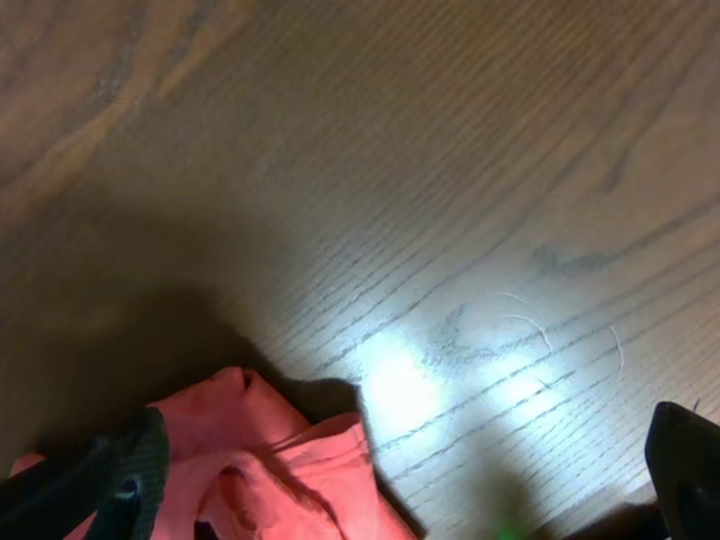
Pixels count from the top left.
Input: sideways move needed to align with the red cloth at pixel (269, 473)? Answer in meters.
Output: Left 0.072 meters.
Input: In the tool frame, what's the up-or-down component of the offset to the red cloth from the tool axis? Answer in meters.
Output: Down 0.135 meters.
